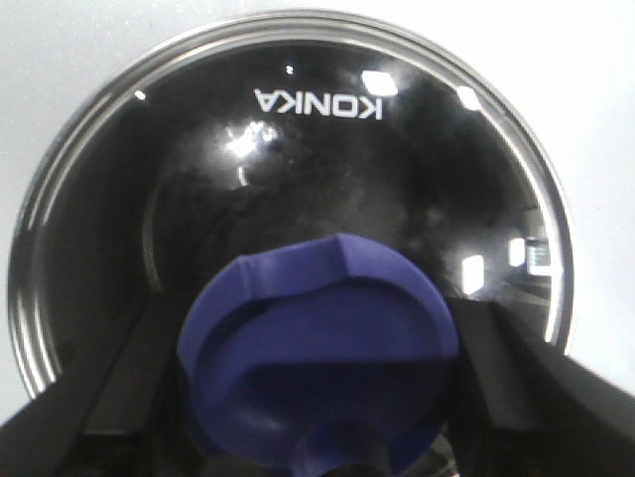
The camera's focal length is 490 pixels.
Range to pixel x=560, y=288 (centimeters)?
16.1cm

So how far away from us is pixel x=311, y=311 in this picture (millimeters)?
87mm

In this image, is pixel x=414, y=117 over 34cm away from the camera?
nope

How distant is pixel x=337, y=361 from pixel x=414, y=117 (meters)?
0.098m

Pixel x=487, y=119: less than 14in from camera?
yep

